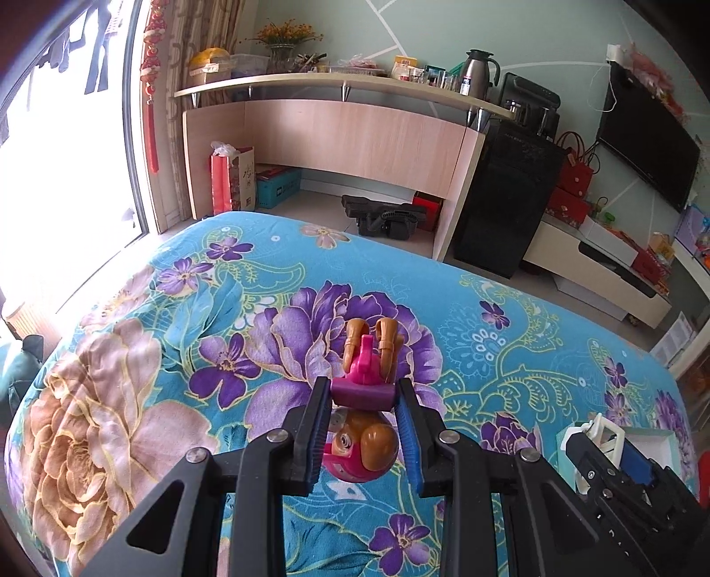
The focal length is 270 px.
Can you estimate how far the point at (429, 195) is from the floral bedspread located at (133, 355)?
approx. 143.9 cm
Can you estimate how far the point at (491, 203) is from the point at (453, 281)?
approx. 91.8 cm
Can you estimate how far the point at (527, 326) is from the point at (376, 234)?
approx. 98.9 cm
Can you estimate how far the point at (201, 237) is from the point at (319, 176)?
approx. 135.7 cm
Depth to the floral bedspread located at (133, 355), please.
approx. 19.4 cm
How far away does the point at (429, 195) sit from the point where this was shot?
approx. 132.5 cm
